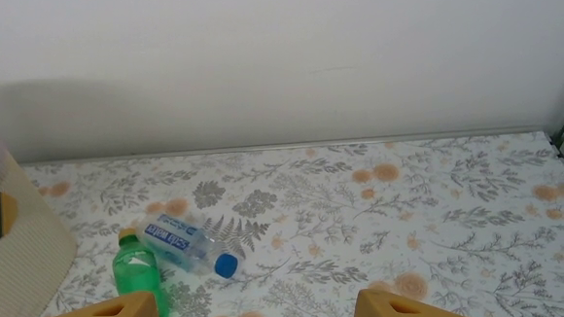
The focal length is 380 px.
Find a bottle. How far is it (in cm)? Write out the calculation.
Position in the image: (134, 266)
Opposite edges: (116, 283), (158, 271)
Apparent size = √((158 − 116)² + (283 − 271)²) = 44 px
True size ≈ 5.9 cm
Distance = focal length × true size / apparent size = 380 × 5.9 / 44 = 51.0 cm
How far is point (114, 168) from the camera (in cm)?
76.4
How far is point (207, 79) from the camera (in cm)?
68.7
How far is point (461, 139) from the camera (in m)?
0.66
